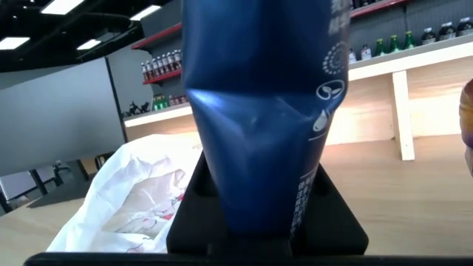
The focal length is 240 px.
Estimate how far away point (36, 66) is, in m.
4.318
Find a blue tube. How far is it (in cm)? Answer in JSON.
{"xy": [264, 52], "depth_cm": 4.7}
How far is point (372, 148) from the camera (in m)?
0.508
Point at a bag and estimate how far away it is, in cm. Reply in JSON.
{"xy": [122, 220], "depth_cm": 50.3}
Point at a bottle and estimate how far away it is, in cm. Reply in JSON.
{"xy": [429, 37], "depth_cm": 150.4}
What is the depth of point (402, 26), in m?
1.650
